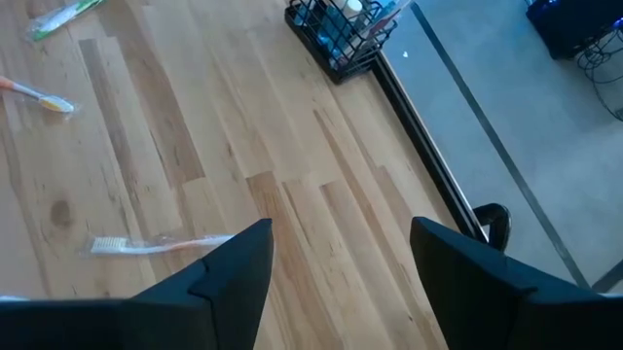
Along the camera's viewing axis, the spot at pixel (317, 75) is 50.8 cm out.
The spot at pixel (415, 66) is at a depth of 185.3 cm.
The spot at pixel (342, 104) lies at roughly 50.3 cm from the camera.
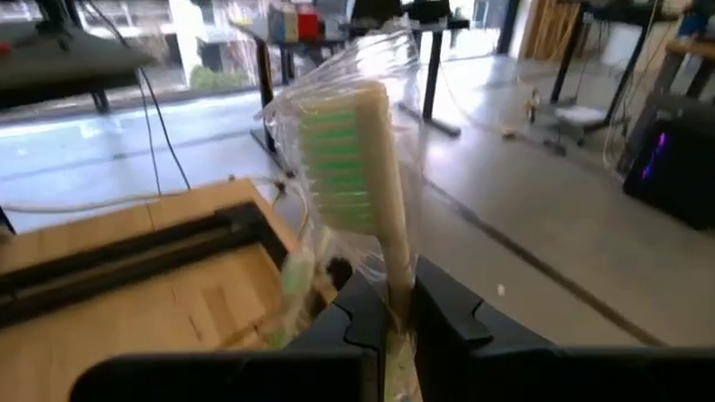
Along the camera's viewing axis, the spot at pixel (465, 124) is 321.1 cm out.
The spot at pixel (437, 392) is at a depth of 7.1 cm.
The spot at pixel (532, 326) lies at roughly 146.1 cm from the camera.
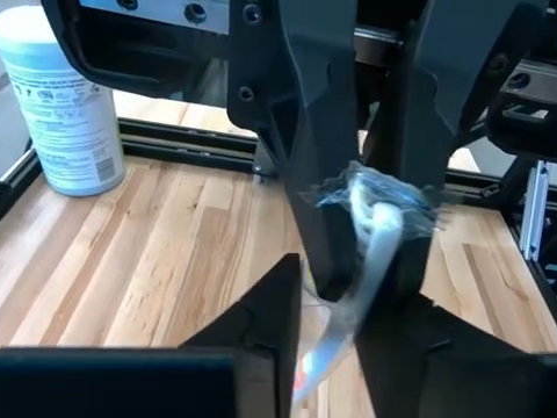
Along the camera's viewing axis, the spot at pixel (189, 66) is 13.6 cm out.
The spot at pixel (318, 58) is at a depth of 8.3 cm.
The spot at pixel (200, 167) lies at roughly 61.1 cm from the camera.
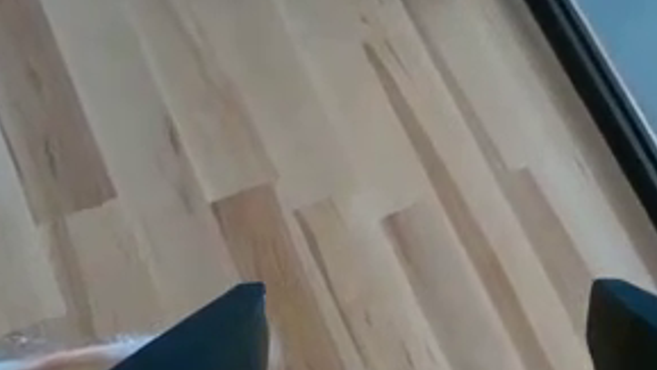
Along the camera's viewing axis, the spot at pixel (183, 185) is 42.2 cm out.
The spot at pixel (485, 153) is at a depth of 48.2 cm.
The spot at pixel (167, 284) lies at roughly 39.9 cm from the camera.
